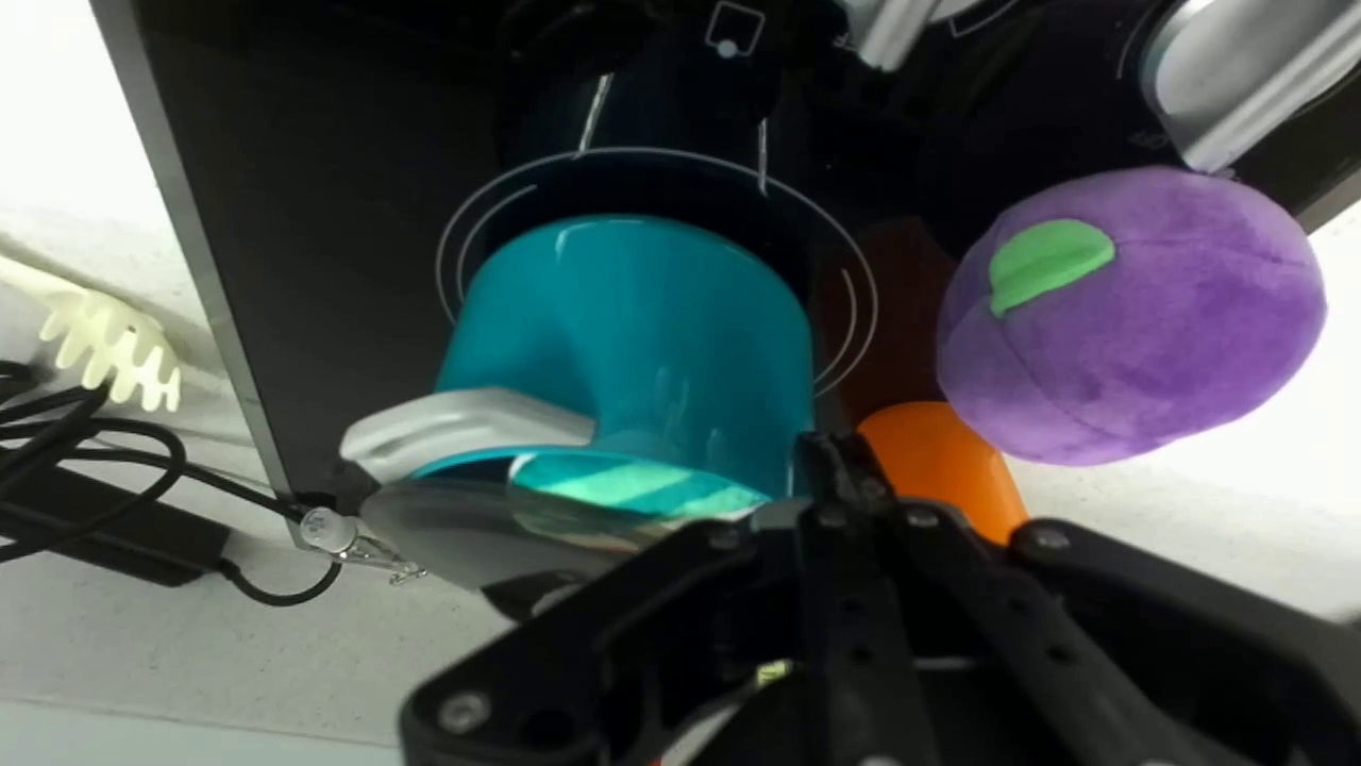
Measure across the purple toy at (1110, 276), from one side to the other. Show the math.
Real size ≈ 6.0 cm
Opposite edges: (1076, 180), (1171, 442)
Apparent size = √((1171 − 1076)² + (442 − 180)²) = 279 px
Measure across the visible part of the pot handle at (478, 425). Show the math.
Real size ≈ 5.2 cm
Opposite edges: (339, 452), (568, 409)
Apparent size = √((568 − 339)² + (452 − 409)²) = 233 px
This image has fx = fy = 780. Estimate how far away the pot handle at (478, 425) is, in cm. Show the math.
Depth = focal length × real size / apparent size = 780 × 5.2 / 233 = 17.4 cm
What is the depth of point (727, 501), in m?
0.176
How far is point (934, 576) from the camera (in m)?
0.108
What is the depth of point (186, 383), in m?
0.324
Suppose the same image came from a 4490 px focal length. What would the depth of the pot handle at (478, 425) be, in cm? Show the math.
Depth = focal length × real size / apparent size = 4490 × 5.2 / 233 = 100.2 cm
